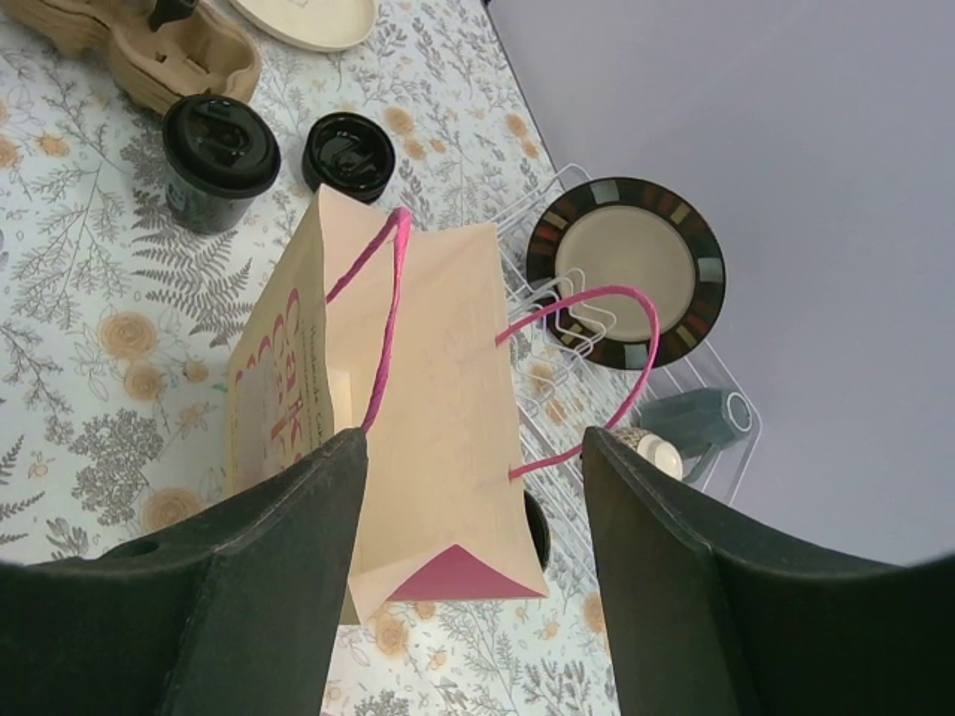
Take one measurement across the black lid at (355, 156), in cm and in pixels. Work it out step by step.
True span ≈ 8.8 cm
Edge pixels: (306, 145), (394, 165)
Apparent span = √((394 − 306)² + (165 − 145)²) = 90 px
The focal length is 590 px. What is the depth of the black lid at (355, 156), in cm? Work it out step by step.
Depth = focal length × true span / apparent span = 590 × 8.8 / 90 = 57.7 cm
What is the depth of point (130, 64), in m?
0.465
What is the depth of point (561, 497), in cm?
65.6
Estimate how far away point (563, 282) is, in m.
0.687
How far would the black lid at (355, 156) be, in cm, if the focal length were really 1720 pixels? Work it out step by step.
Depth = focal length × true span / apparent span = 1720 × 8.8 / 90 = 168.2 cm
